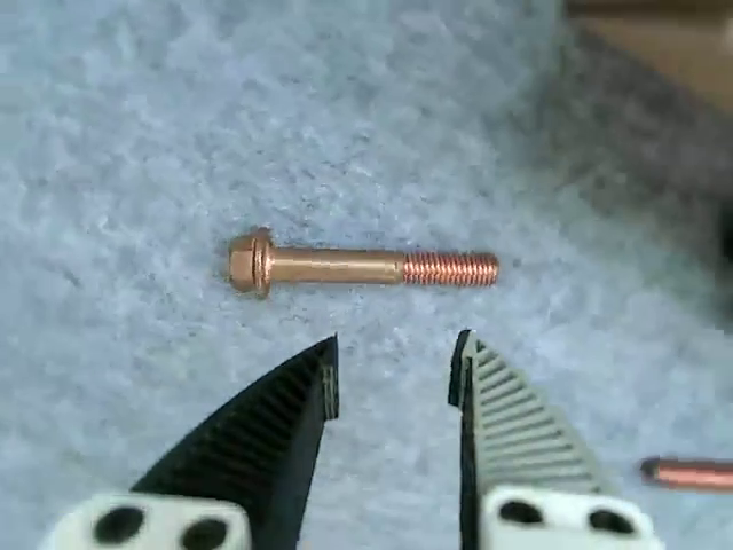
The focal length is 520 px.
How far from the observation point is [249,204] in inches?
5.44

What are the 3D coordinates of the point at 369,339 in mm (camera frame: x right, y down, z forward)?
(3, 21, 157)

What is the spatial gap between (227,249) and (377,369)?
0.194ft

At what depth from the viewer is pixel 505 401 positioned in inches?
3.94

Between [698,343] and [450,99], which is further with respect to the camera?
[698,343]

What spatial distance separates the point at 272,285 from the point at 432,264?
0.046 m

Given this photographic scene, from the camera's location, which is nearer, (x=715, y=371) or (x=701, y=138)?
(x=701, y=138)

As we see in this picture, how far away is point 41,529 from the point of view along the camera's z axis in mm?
207

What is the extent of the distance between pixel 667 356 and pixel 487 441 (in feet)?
0.320

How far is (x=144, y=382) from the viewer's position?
169mm

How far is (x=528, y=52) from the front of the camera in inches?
4.66

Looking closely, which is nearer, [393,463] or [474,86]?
[474,86]

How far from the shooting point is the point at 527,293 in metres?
0.148

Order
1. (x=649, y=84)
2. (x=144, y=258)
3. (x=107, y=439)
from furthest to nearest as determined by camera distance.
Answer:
(x=107, y=439), (x=144, y=258), (x=649, y=84)

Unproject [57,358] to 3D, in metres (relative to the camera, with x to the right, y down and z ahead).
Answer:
(-0.095, 0.028, 0.165)

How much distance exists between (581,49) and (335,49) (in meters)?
0.056

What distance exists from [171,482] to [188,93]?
8.8 centimetres

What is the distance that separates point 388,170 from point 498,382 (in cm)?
5.9

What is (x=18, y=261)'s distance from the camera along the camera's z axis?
0.491ft

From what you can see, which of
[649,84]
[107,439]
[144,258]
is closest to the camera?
[649,84]

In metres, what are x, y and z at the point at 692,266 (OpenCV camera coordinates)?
(0.091, -0.001, 0.141)

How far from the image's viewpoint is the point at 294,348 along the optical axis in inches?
6.31

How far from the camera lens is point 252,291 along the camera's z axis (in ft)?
0.467
